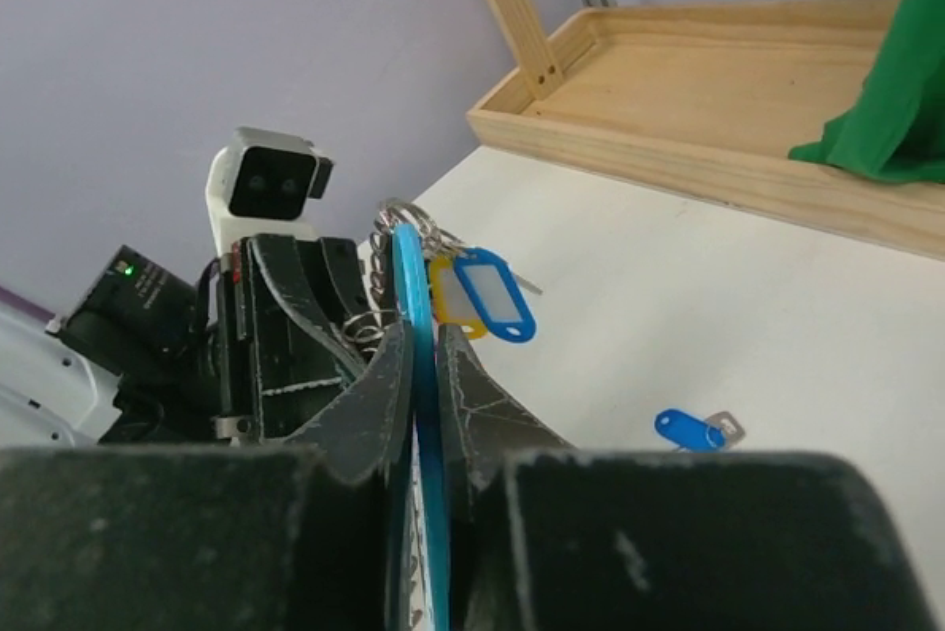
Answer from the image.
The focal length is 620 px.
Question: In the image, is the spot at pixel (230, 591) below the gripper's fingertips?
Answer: yes

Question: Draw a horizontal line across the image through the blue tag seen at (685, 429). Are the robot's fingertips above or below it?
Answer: above

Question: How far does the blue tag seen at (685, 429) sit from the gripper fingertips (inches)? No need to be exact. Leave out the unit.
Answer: 13

